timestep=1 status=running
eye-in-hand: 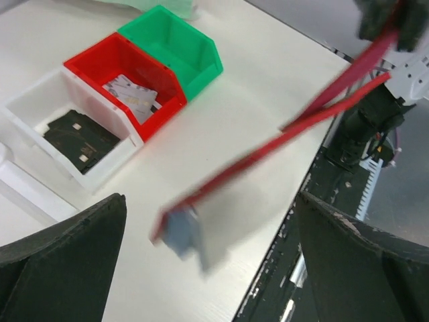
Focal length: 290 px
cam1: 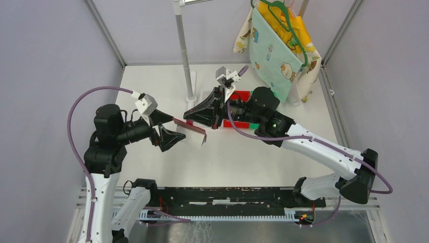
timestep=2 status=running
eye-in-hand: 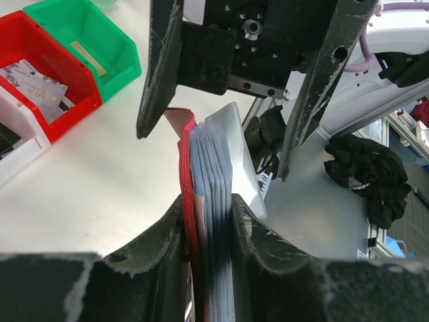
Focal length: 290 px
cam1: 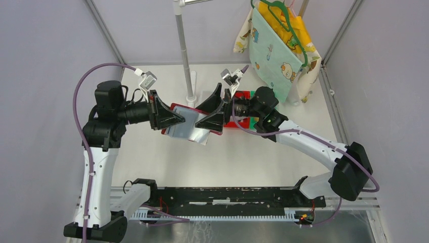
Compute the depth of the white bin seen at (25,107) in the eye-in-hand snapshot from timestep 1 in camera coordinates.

45.1 cm

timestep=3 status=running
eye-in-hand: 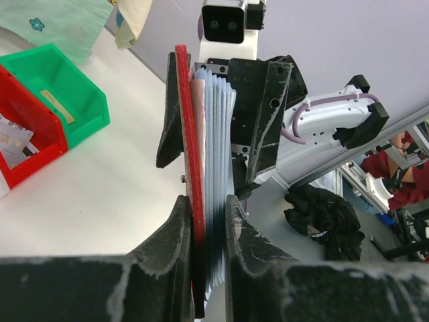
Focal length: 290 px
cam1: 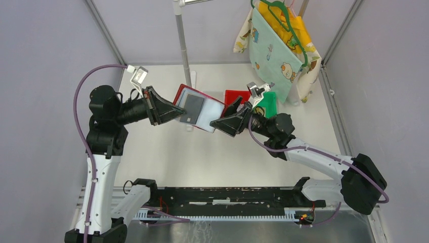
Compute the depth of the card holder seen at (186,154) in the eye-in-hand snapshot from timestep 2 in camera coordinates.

11.9 cm

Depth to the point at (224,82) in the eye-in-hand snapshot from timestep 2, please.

22.7 cm

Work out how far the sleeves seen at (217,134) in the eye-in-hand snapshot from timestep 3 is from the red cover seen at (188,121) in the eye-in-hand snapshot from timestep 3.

1.5 cm

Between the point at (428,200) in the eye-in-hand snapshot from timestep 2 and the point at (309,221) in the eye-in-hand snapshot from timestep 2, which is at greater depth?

the point at (428,200) in the eye-in-hand snapshot from timestep 2

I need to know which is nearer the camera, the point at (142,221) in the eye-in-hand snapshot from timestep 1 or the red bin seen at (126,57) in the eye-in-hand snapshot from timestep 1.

the point at (142,221) in the eye-in-hand snapshot from timestep 1

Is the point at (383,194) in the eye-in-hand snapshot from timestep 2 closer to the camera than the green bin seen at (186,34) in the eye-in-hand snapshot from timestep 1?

no

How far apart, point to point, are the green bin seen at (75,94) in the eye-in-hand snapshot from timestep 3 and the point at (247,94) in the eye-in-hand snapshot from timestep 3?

44.7 cm

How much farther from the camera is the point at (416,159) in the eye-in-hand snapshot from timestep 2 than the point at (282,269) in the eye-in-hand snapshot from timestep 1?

97.3 cm

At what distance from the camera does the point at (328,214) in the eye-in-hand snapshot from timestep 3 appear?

93.6 cm

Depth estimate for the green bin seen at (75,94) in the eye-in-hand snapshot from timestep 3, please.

59.4 cm

